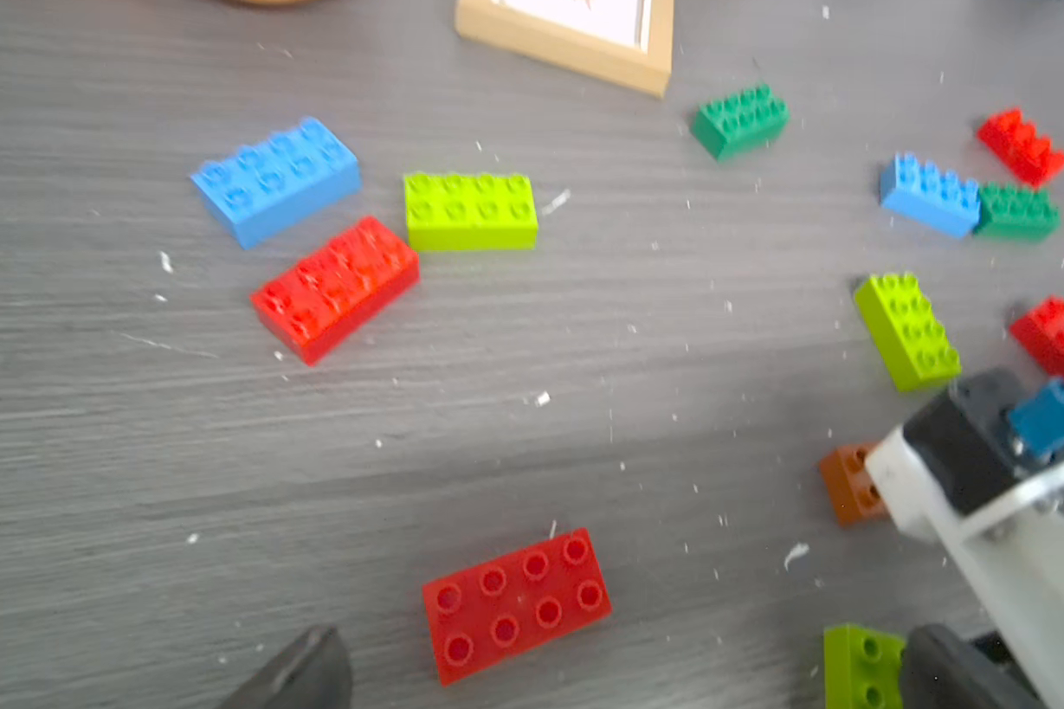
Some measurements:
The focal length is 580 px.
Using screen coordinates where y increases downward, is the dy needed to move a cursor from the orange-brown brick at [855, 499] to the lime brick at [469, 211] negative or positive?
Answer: negative
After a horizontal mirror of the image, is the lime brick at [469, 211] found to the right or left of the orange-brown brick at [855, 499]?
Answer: right
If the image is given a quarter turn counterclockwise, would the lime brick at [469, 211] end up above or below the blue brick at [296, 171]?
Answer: above
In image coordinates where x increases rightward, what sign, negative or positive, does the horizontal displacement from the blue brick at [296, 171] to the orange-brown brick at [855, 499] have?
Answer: positive
